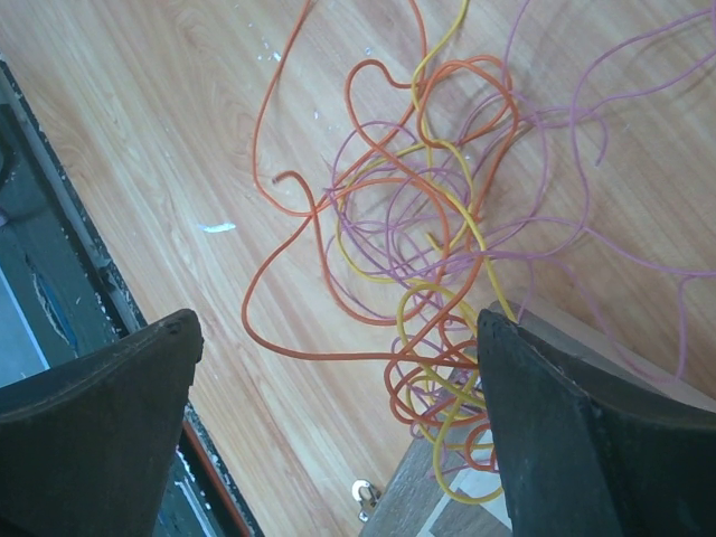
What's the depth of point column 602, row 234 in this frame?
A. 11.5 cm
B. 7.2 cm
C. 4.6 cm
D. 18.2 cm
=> D. 18.2 cm
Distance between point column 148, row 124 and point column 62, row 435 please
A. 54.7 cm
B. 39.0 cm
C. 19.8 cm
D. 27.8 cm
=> D. 27.8 cm
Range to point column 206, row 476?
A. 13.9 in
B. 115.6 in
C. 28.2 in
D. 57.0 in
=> A. 13.9 in
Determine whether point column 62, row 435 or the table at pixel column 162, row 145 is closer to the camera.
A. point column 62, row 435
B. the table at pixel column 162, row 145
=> A. point column 62, row 435
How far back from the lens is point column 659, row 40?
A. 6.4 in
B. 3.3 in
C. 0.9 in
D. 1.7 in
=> A. 6.4 in
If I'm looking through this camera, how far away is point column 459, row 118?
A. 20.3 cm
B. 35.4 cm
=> A. 20.3 cm
